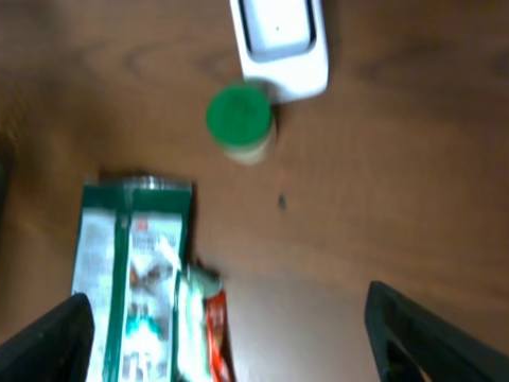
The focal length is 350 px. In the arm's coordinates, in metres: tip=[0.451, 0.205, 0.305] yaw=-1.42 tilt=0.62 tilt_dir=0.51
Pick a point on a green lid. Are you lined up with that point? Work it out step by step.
Green lid: pixel (239, 110)
Spot straight below the gripper: (288, 259)
Error right in the image ≈ -0.038 m
Error up in the image ≈ 0.145 m
Image right, in the arm's axes = (cos(yaw), sin(yaw)) = (cos(-1.42), sin(-1.42)) = (0.150, -0.989)
Image up, in the arm's axes = (-sin(yaw), cos(yaw)) = (0.989, 0.150)
Move = error right · image right + error up · image up = -0.038 · (0.150, -0.989) + 0.145 · (0.989, 0.150) = (0.138, 0.059) m
Target = tip + move = (0.451, 0.205) + (0.138, 0.059) = (0.589, 0.264) m
Distance to move = √(0.138² + 0.059²) = 0.150 m
Lined up (within 0.02 m)? 0.150 ≥ 0.02, so no
